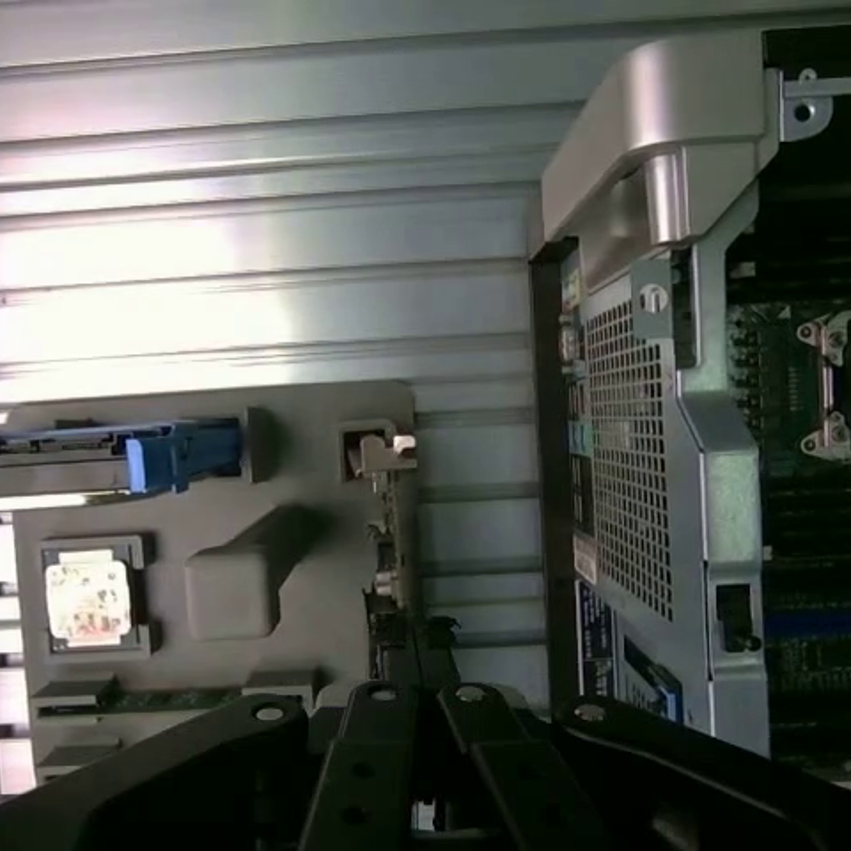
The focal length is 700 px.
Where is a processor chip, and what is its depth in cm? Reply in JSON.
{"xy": [85, 584], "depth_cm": 36.0}
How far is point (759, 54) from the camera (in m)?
0.195
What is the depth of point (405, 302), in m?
0.369
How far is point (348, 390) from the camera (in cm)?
36.8
